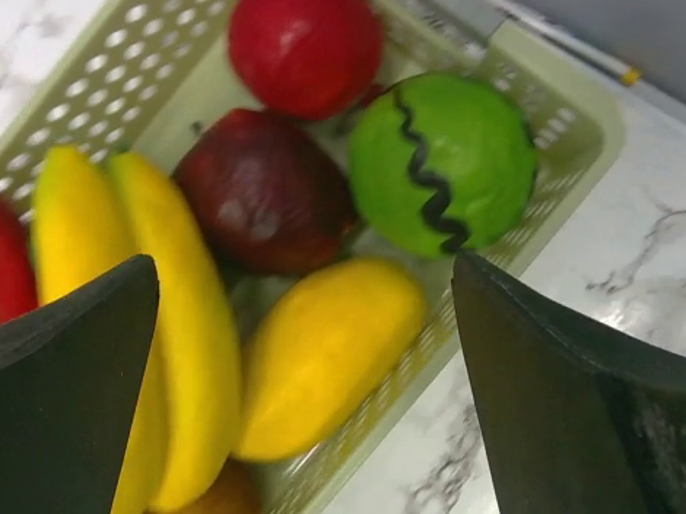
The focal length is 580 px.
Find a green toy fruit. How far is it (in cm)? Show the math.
Pixel: (441, 149)
Edges: (349, 165), (536, 165)
Size in pixels = 536 − 349 = 187 px
True size ≈ 7.7 cm
Distance = focal length × true size ÷ size in pixels = 580 × 7.7 ÷ 187 = 23.9 cm
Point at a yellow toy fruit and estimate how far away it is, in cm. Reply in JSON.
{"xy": [81, 232], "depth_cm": 20.7}
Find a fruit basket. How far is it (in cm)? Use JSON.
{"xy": [145, 79], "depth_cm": 30.4}
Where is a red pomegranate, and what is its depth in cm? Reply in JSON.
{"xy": [304, 29], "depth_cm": 24.4}
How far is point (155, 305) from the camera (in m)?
0.150
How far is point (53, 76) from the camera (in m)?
0.259
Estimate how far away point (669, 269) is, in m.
0.279
